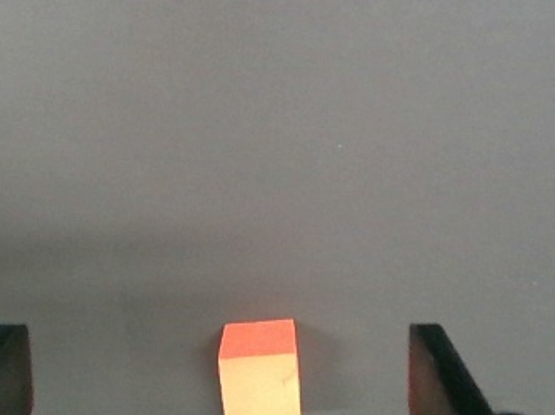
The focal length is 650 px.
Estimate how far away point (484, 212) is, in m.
0.533
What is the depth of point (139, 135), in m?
0.540
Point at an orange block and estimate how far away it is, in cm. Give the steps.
Location: (257, 350)
Edges: (221, 379), (297, 373)
Apparent span = sqrt((297 - 221)**2 + (379 - 373)**2) = 76 px
Physical span ~ 6.0 cm
Depth = focal length * physical span / apparent span = 650 * 6.0 / 76 = 51.3 cm
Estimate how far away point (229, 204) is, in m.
0.544
